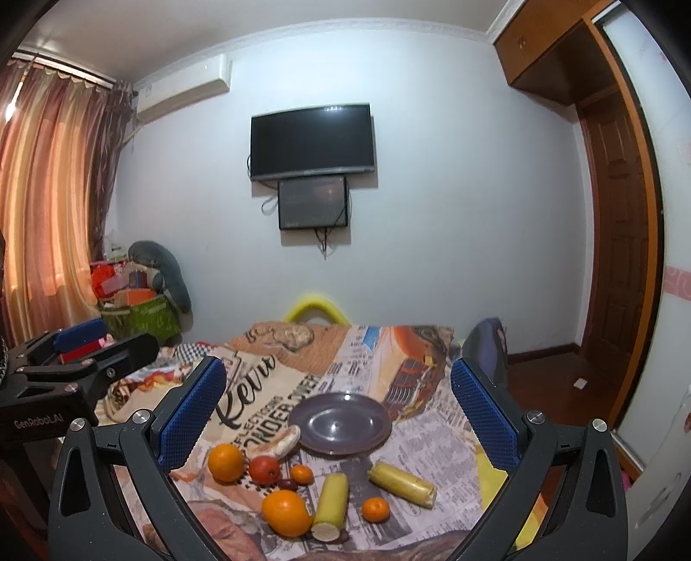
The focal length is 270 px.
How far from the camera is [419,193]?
1454 mm

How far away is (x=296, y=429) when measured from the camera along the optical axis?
409 millimetres

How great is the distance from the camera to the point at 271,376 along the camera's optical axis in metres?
0.638

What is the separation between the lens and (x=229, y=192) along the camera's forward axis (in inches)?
60.53

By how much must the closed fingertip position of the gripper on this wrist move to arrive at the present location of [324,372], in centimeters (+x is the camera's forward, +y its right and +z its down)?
(55.7, -3.5, 19.4)

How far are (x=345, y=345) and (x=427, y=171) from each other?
117.8 cm

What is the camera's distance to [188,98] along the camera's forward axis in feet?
4.508

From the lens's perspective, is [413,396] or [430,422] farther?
[413,396]

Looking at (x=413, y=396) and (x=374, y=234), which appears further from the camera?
(x=374, y=234)

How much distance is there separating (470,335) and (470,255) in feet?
1.615

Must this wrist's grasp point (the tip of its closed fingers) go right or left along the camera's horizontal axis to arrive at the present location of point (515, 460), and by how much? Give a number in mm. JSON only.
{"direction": "right", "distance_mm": 57}

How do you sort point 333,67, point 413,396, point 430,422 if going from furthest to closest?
1. point 333,67
2. point 413,396
3. point 430,422

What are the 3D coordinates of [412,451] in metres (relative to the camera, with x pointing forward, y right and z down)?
(0.383, 0.129, 0.284)

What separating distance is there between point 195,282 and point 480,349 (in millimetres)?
1883

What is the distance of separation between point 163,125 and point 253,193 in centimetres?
108.8

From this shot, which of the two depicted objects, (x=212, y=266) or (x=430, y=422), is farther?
(x=212, y=266)

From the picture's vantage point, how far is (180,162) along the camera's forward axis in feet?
4.983

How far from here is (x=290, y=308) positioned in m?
1.647

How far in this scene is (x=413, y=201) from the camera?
1.466 m

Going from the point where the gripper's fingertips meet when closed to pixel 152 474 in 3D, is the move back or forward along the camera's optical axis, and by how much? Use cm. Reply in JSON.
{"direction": "back", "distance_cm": 8.6}

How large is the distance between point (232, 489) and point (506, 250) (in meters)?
1.795

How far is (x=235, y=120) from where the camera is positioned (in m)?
1.443

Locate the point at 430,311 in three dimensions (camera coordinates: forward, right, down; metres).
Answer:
(1.582, 0.575, 0.159)

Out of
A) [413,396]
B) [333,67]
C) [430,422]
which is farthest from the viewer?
[333,67]

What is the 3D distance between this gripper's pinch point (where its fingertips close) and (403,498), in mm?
327

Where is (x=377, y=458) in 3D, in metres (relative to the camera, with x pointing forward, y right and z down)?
(0.375, 0.066, 0.288)

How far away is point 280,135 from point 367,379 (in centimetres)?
140.8
